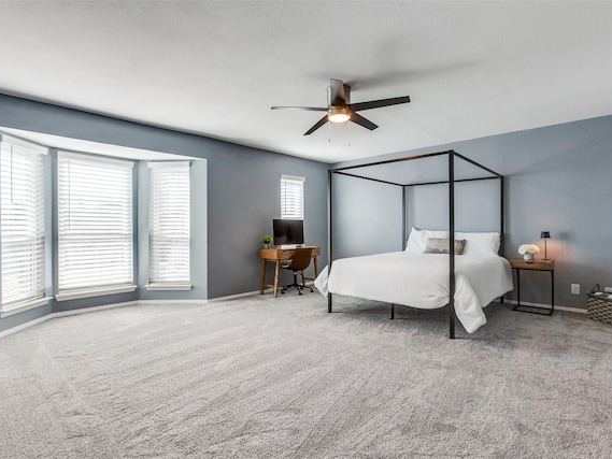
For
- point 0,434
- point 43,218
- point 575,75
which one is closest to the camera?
point 0,434

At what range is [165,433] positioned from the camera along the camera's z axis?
6.02 ft

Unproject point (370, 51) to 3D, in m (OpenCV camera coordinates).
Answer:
(0.49, -1.37, 2.63)

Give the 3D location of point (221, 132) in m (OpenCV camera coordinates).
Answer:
(-1.22, -1.38, 4.87)

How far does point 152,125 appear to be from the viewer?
4512 mm

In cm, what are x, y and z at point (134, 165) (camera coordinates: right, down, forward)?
(-253, -96, 503)

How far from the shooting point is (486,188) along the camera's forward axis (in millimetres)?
5213

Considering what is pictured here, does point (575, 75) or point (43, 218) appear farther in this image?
point (43, 218)

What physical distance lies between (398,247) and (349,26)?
14.5ft

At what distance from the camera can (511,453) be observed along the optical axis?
1675 millimetres

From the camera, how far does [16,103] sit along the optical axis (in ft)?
11.4

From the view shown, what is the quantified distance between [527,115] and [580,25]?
2.10m

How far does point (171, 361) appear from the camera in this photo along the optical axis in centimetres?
284

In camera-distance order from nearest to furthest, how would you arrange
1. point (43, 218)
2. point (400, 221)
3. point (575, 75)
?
point (575, 75) → point (43, 218) → point (400, 221)

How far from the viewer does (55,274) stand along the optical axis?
4331mm

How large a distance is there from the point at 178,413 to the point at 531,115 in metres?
4.86

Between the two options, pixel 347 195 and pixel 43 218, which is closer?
pixel 43 218

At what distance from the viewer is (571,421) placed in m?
1.94

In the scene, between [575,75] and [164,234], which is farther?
[164,234]

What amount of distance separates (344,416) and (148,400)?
4.12ft

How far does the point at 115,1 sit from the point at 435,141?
15.3 feet

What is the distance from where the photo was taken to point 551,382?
2.42m

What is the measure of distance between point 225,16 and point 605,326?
4789 millimetres
